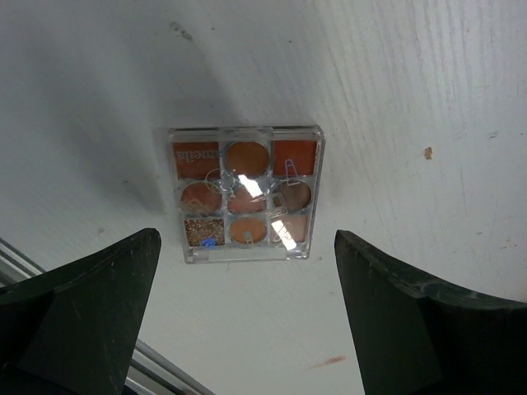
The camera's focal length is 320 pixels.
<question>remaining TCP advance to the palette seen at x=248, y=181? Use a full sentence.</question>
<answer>The approach depth from the fingertips to the palette seen at x=248, y=181 is about 1.8 cm.</answer>
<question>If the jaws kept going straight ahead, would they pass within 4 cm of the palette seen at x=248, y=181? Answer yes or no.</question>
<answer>Yes.</answer>
